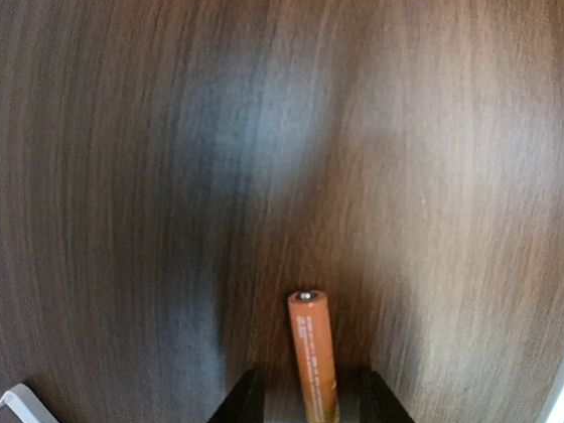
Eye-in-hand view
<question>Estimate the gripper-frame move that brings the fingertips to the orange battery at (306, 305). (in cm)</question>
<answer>left: 0.1; up: 2.9; forward: 0.5</answer>
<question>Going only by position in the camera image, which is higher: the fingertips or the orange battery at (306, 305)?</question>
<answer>the orange battery at (306, 305)</answer>
